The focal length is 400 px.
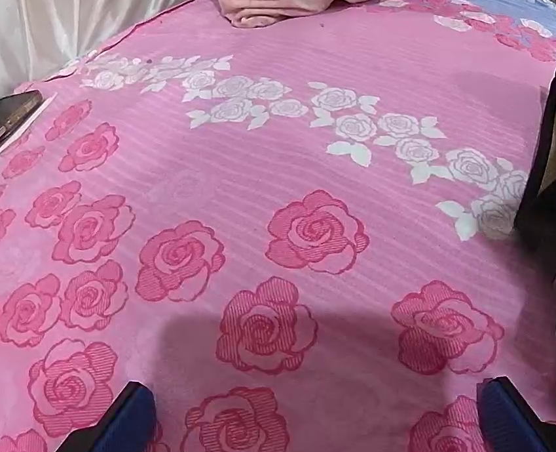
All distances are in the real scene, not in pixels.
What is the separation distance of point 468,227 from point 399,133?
6.5 cm

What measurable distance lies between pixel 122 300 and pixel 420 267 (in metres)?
0.103

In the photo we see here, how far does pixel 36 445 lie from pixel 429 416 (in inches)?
4.66

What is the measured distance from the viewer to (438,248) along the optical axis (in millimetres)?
137

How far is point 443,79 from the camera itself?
23.1 cm

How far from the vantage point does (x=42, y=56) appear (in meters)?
0.315

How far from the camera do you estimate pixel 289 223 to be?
0.150 metres

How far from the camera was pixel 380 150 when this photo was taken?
179 millimetres

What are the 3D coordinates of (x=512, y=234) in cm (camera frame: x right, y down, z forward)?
(9.0, 0.1, 13.9)

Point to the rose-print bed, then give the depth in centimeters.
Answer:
(249, 126), 19.9 centimeters

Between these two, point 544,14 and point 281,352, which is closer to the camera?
point 281,352

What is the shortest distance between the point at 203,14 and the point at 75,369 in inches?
14.29

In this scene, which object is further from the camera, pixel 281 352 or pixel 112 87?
pixel 112 87

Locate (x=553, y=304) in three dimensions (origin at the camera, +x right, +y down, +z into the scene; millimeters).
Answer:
(94, 25, 115)

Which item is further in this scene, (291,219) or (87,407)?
(291,219)

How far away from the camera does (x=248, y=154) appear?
0.183 meters

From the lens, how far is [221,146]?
18.9cm

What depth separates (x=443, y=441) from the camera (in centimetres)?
9.0
